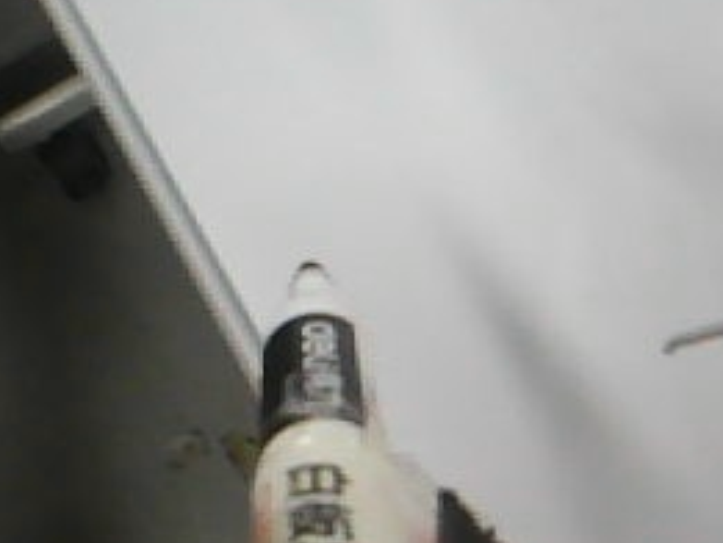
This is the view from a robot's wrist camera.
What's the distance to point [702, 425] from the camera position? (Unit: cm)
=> Roughly 26.6cm.
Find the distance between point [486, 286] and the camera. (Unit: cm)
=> Roughly 31.1cm.
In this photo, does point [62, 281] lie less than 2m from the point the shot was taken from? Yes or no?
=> Yes.
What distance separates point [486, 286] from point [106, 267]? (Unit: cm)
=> Roughly 92.7cm.
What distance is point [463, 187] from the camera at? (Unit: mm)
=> Roughly 308mm.
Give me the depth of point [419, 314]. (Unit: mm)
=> Roughly 337mm.
